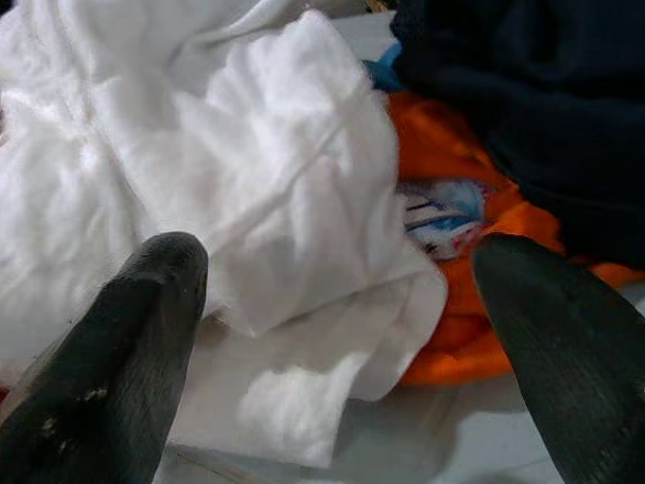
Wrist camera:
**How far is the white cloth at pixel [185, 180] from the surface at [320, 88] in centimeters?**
5 cm

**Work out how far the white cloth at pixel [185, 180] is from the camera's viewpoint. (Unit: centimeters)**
14 cm

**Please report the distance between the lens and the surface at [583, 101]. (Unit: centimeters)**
15 cm

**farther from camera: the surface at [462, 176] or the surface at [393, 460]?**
The surface at [462, 176]

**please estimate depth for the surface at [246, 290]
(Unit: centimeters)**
13 cm

